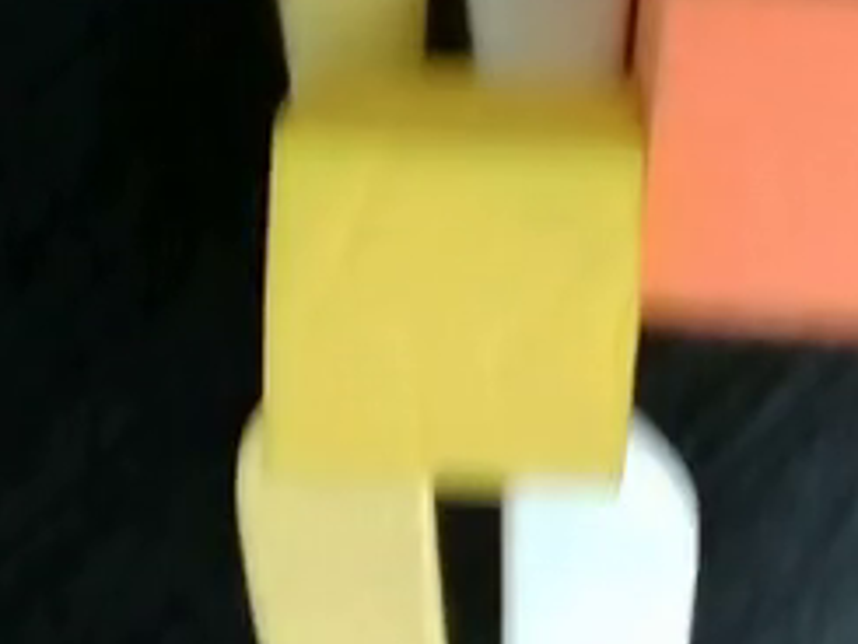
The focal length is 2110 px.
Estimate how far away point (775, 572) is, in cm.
25.1
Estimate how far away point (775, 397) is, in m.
0.247
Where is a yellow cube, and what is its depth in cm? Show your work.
Position in the image: (457, 215)
Edges: (267, 274), (638, 284)
Size in pixels = sqrt((638 - 267)^2 + (284 - 274)^2) = 371 px
Physical size: about 3.7 cm
Depth = focal length * physical size / size in pixels = 2110 * 3.7 / 371 = 21.0 cm
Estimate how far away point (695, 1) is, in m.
0.212
